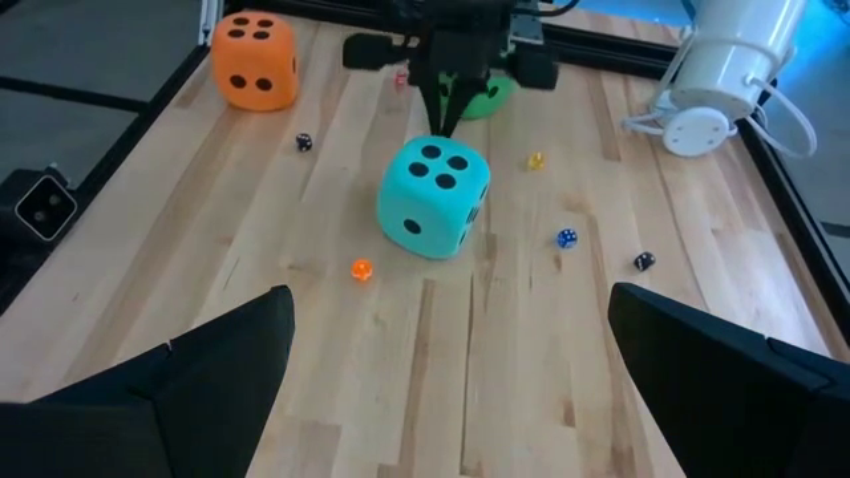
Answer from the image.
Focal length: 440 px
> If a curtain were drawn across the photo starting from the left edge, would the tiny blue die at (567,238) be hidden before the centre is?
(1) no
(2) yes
(1) no
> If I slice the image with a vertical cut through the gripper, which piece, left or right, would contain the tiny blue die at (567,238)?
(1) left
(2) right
(2) right
